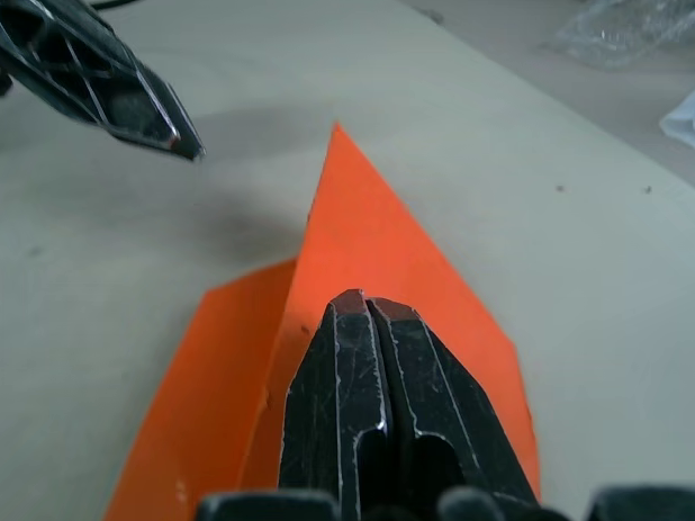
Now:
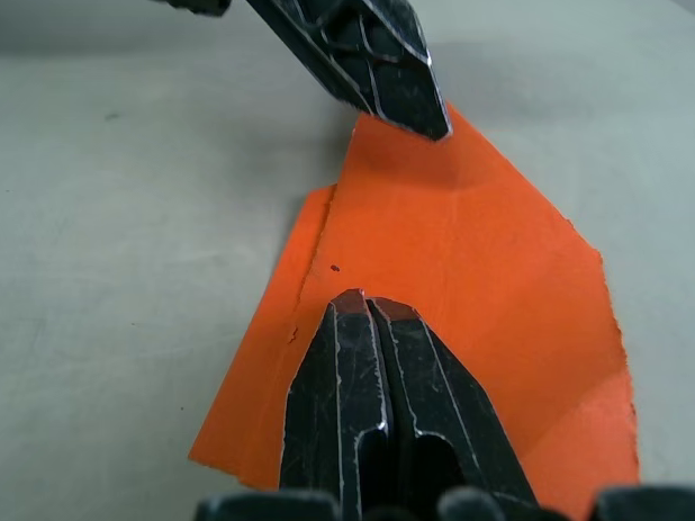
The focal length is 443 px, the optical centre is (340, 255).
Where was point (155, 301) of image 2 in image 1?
[69, 425]
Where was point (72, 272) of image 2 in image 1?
out of view
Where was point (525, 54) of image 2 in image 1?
[397, 147]
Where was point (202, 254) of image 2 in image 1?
[112, 375]
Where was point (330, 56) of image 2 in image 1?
moved
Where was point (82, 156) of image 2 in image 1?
[4, 297]
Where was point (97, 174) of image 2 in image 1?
[17, 312]
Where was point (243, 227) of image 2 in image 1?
[148, 344]
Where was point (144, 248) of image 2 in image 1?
[59, 376]
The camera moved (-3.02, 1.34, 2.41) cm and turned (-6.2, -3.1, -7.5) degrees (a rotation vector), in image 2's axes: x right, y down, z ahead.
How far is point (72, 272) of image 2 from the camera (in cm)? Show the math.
Match in image 1: out of view, so can't triangulate
Depth ≈ 11.2 cm
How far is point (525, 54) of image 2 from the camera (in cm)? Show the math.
Match in image 1: (397, 147)
Lens distortion: small
Corrected for the turn = (397, 147) rotated by (6.2, 3.1, 7.5) degrees = (441, 104)
Parallax in x = 441 - 525 = -84 px
Pixels from centre = 441 - 340 = 101 px
Depth = (focal length × move right - pixels from centre × move ahead) / parallax = (443 × (-3.02) - 101 × 2.41) / (-84) = (-1337.86 - 243.41) / (-84) = -1581.27 / (-84) = 18.8 cm
